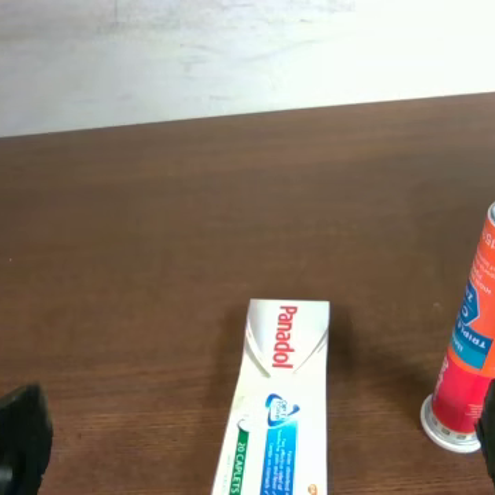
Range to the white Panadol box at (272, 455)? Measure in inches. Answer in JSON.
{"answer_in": 8.0}
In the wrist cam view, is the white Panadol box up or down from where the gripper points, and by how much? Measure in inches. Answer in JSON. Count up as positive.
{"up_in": -4.1}
